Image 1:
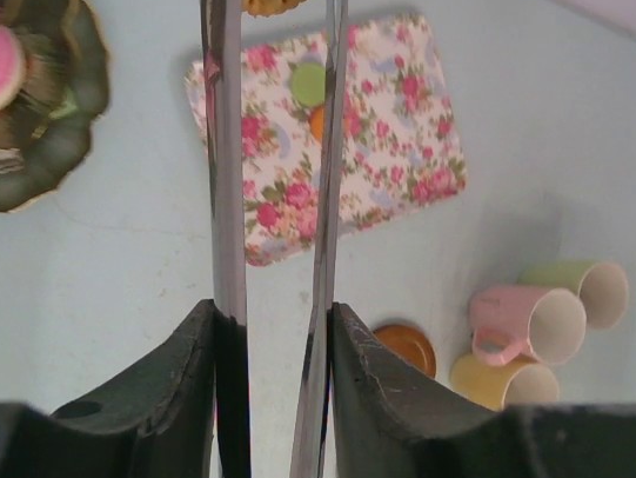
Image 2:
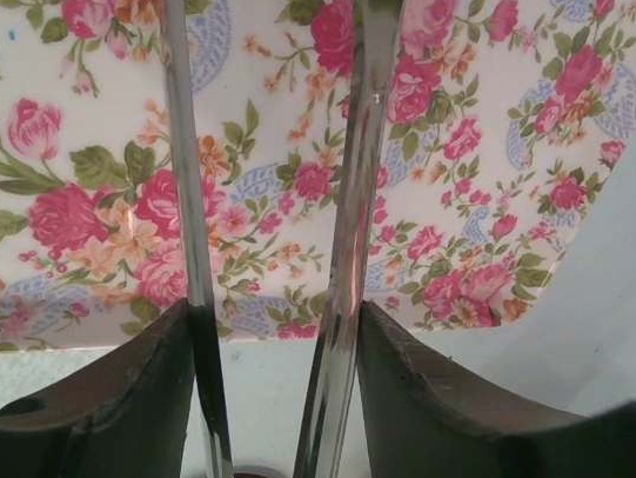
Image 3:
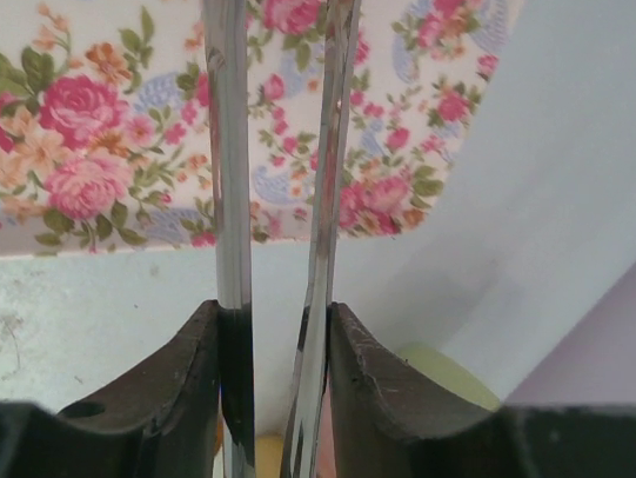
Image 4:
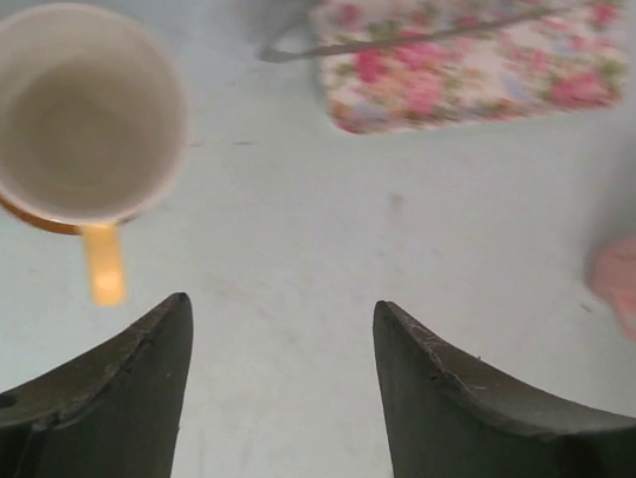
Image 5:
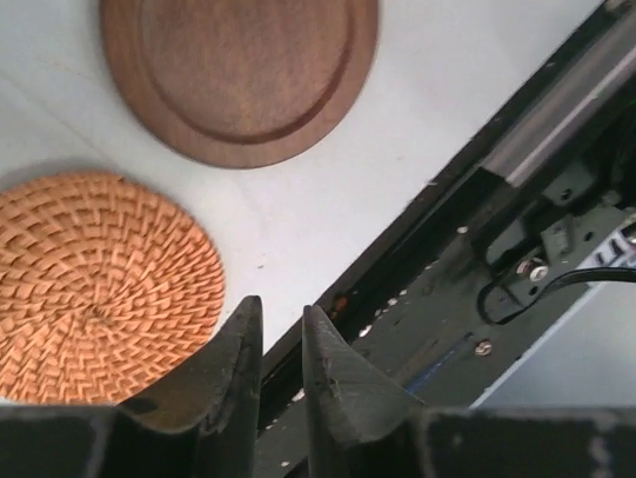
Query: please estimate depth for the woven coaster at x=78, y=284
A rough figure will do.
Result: 7 in
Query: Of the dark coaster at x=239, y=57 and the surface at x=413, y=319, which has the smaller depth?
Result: the dark coaster at x=239, y=57
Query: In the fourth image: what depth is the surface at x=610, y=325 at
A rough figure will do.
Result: 20 in
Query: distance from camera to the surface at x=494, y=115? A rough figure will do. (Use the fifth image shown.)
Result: 9 in
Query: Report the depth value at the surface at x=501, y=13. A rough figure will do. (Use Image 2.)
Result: 8 in
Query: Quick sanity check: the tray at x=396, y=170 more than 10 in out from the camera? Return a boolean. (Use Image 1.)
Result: true
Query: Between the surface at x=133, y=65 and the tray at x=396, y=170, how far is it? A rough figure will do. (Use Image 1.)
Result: 12 in
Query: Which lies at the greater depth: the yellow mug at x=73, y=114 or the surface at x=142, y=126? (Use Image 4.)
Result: the yellow mug at x=73, y=114
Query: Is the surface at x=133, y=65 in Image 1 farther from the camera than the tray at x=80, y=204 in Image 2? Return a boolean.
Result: true
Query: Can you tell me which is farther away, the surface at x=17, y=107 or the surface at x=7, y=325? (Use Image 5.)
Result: the surface at x=7, y=325
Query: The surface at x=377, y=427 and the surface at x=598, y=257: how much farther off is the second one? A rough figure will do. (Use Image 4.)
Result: 4 in
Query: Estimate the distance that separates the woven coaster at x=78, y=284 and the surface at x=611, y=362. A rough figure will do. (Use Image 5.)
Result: 15 in
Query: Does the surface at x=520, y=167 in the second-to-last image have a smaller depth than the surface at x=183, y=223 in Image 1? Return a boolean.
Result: true
